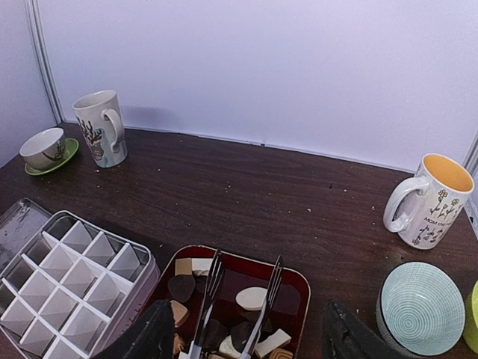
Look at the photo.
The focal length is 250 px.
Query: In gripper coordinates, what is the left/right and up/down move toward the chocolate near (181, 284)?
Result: Left 0.070m / down 0.127m.
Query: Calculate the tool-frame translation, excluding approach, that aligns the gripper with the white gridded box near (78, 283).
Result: Left 0.193m / down 0.121m.
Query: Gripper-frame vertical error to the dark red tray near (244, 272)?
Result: Down 0.136m.
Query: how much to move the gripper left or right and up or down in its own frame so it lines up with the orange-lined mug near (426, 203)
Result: Right 0.234m / down 0.051m.
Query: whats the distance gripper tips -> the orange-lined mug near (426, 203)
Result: 0.293m.
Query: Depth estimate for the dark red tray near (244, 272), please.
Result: 0.293m.
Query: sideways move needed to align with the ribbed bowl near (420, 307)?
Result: Right 0.208m.
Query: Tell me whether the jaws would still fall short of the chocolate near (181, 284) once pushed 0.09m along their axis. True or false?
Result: True.
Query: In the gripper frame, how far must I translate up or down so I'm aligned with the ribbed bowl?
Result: Down 0.141m.
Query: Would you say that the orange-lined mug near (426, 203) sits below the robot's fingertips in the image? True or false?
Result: False.
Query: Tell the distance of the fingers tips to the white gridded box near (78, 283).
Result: 0.250m.
